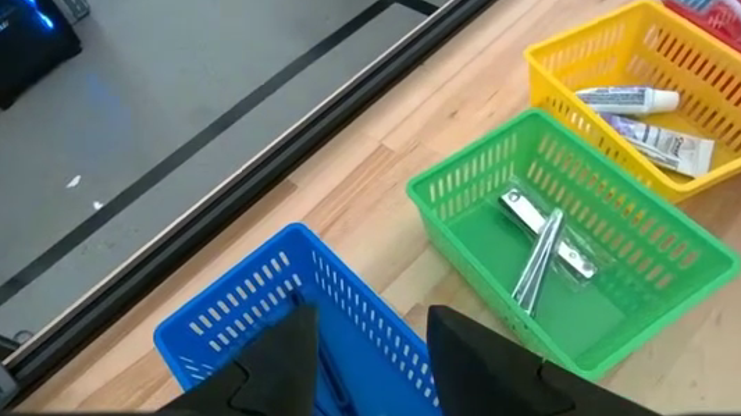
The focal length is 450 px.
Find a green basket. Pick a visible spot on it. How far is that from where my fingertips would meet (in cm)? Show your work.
Where the fingertips would meet: at (376, 329), depth ≈ 11.0 cm
Green basket: at (666, 262), depth ≈ 26.6 cm
Ahead = object depth - fingertip depth = 26.6 - 11.0 = 15.6 cm
Right of the fingertips ≈ 18.8 cm
Down from the fingertips ≈ -1.2 cm
Total distance = √(ahead² + right² + down²) = √(15.6² + 18.8² + (-1.2)²) = 24.5 cm
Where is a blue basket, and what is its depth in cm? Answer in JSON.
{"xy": [378, 351], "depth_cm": 29.0}
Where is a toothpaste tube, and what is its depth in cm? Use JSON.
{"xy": [679, 150], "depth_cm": 32.2}
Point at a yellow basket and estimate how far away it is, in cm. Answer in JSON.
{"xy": [641, 46], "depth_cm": 35.4}
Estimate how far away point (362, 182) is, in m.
0.366
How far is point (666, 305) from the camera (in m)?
0.244
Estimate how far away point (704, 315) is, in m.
0.276
